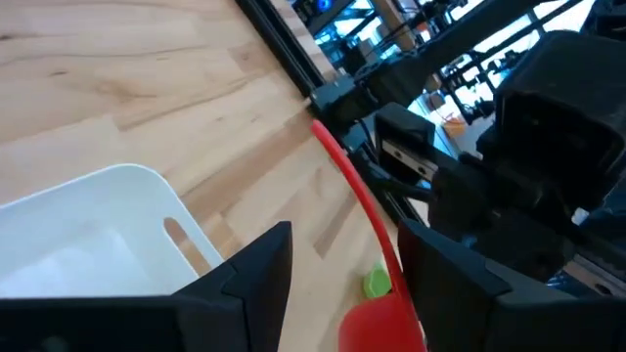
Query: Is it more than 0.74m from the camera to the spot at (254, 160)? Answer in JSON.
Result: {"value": false}
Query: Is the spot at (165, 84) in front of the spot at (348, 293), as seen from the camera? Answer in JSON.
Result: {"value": true}
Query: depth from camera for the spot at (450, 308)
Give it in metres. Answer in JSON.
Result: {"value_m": 0.073}
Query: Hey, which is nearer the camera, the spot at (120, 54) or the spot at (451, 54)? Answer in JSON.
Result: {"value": "spot at (120, 54)"}
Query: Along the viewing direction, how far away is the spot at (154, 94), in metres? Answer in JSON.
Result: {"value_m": 0.335}
